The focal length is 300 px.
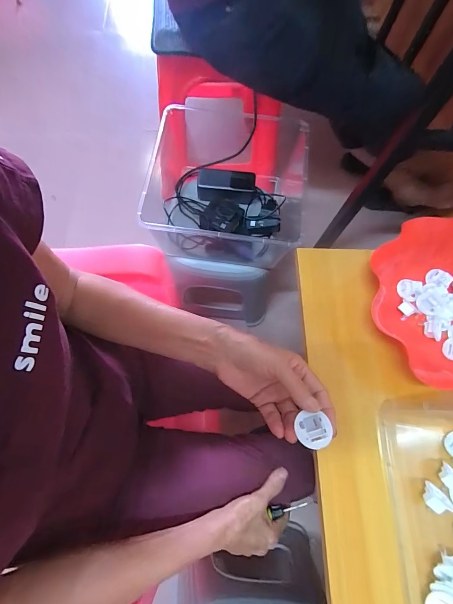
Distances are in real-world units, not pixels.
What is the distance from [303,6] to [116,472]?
0.858 m

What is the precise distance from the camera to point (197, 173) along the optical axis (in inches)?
29.04

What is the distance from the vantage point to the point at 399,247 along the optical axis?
0.420 m

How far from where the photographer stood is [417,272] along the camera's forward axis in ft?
1.458

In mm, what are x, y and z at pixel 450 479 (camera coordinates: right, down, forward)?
(248, 196, 347)

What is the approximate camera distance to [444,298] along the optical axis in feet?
1.367

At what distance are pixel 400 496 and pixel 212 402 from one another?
28.4 centimetres

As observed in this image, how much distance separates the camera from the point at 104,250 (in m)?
0.448

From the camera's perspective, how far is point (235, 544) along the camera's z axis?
37.9cm

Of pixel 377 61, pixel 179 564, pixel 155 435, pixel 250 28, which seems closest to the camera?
pixel 179 564

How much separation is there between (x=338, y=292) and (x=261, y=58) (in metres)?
0.686

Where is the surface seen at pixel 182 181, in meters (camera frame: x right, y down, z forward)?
(-0.112, -0.308, 0.755)

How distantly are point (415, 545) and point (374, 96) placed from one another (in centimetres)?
99.4

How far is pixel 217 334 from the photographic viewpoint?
1.046 ft

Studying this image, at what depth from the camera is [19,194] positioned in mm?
227

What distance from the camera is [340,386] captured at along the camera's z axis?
40.8 centimetres

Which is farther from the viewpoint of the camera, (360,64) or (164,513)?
(360,64)

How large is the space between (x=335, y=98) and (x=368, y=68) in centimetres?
11.6

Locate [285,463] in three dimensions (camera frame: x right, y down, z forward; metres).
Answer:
(0.083, 0.226, 0.436)

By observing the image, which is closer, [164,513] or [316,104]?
[164,513]

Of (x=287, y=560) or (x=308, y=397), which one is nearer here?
(x=308, y=397)

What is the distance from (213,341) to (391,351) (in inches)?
10.04

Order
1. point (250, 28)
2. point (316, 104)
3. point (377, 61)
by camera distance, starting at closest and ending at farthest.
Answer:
point (250, 28)
point (377, 61)
point (316, 104)
